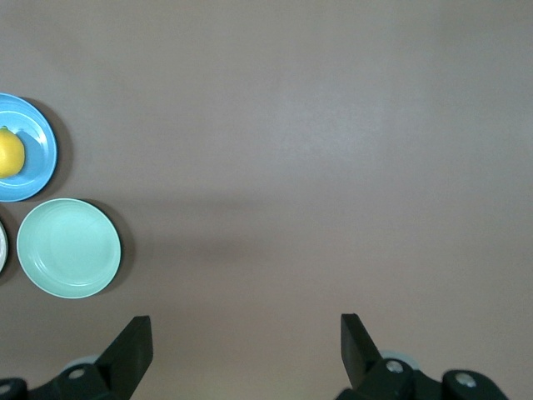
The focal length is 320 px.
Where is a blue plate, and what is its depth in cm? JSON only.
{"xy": [33, 157], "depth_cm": 60.5}
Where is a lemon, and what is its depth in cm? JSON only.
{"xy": [9, 154], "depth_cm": 56.2}
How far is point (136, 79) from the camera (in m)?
0.593
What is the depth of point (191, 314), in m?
0.655
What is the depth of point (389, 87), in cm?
59.2
